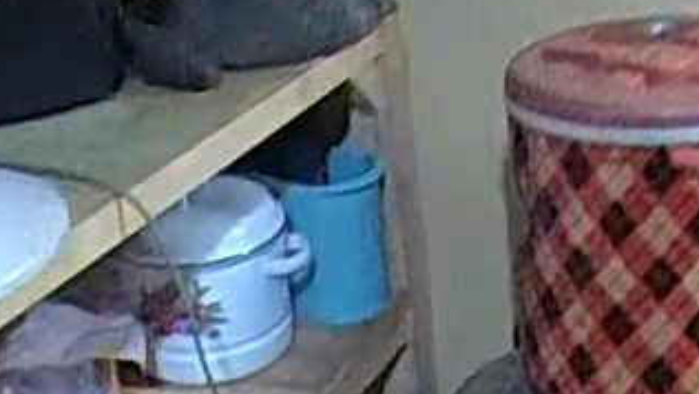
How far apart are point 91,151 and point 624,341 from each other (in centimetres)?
49.4

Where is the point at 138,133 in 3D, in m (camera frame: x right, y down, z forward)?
(-0.178, -0.053, 1.112)

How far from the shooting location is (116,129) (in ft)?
3.640

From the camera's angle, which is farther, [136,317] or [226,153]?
[136,317]

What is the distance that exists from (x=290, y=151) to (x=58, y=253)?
0.484 m

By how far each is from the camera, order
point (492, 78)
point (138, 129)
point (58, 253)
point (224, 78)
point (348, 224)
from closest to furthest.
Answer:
point (58, 253) → point (138, 129) → point (224, 78) → point (348, 224) → point (492, 78)

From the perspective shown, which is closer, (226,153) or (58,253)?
(58,253)

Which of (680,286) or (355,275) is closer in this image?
(680,286)

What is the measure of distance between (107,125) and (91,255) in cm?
16.9

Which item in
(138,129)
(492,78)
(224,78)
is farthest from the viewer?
(492,78)

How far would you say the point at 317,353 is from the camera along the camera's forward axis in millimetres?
1424

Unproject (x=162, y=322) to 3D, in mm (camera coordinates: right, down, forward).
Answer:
(-184, 123, 1298)

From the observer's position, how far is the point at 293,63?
1.308 meters

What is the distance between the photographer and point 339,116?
1419mm

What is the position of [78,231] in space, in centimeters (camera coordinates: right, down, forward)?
(-19.5, 2.4, 94.7)

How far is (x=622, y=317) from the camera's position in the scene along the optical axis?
1182 millimetres

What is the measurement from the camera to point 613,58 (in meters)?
1.255

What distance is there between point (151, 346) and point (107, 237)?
319mm

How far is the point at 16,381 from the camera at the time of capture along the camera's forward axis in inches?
45.00

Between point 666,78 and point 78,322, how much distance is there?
57.2 cm

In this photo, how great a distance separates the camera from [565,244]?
1196 mm

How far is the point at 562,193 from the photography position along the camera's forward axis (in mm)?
1179

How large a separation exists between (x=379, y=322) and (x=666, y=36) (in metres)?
0.440
